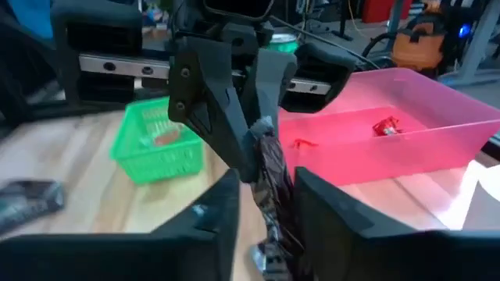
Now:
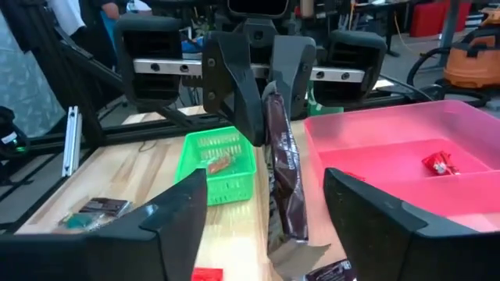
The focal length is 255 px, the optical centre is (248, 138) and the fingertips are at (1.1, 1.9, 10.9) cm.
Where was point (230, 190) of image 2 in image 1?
[177, 162]
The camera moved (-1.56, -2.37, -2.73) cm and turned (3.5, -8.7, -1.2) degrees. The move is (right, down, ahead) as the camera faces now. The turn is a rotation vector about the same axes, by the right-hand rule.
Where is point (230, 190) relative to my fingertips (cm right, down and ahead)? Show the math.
In image 1: (177, 162)
Lens distortion: small
Without the rotation = (177, 162) rotated by (-3.5, 8.7, 1.2) degrees = (216, 176)
Shift in x = 216 - 230 = -14 px
Pixels from centre = 216 - 248 = -32 px
Depth = (focal length × move right - pixels from centre × move ahead) / shift = (255 × (-1.56) - (-32) × (-2.73)) / (-14) = (-397.8 - 87.36) / (-14) = -485.16 / (-14) = 34.7 cm
Right of the camera = (x - centre x) × depth / focal length = (230 - 248) × 34.7 / 255 = -2.4 cm
Down from the camera = (y - centre y) × depth / focal length = (190 - 138) × 34.7 / 255 = 7.1 cm
From the fingertips = (right, down, depth) - fingertips = (-2.4, 7.1, 34.7) - (1.1, 1.9, 10.9) = (-3.5, 5.2, 23.8) cm
Would the fingertips close on that exact spot? no
